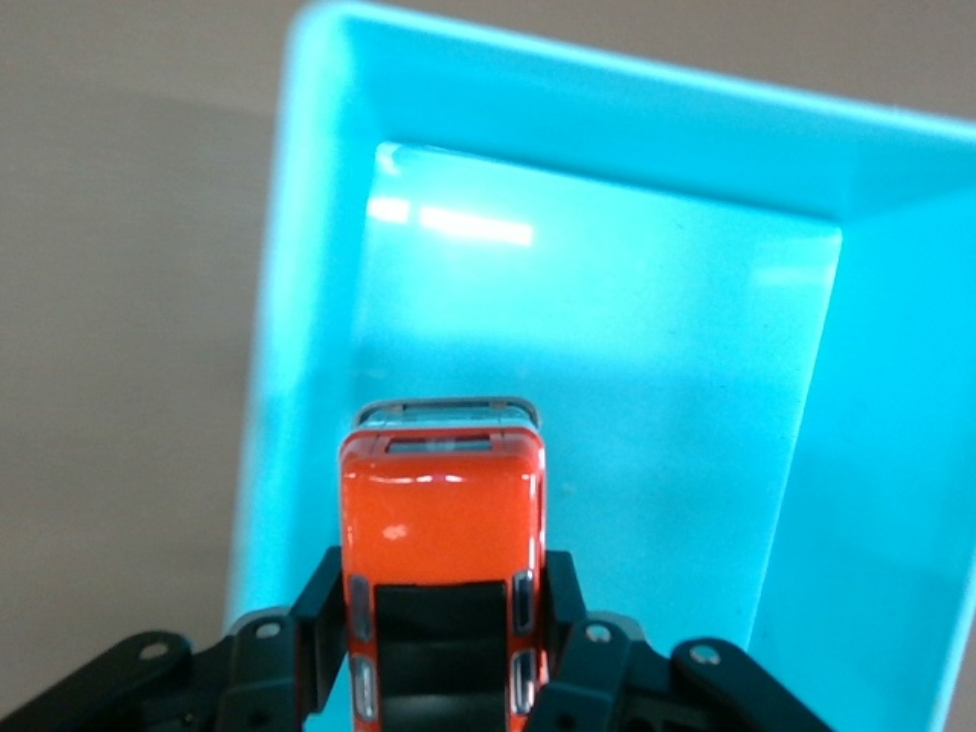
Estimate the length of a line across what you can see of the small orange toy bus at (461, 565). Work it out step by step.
Physical size ≈ 4.2 cm
Endpoints: (343, 565), (542, 565)
Size in the image = 542 − 343 = 199 px
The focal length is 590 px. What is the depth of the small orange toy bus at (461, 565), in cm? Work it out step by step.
Depth = focal length × physical size ÷ size in the image = 590 × 4.2 ÷ 199 = 12.5 cm
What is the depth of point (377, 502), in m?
0.122
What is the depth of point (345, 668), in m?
0.168
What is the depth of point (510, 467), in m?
0.125
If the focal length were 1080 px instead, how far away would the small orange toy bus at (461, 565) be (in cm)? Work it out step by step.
Depth = focal length × physical size ÷ size in the image = 1080 × 4.2 ÷ 199 = 22.8 cm
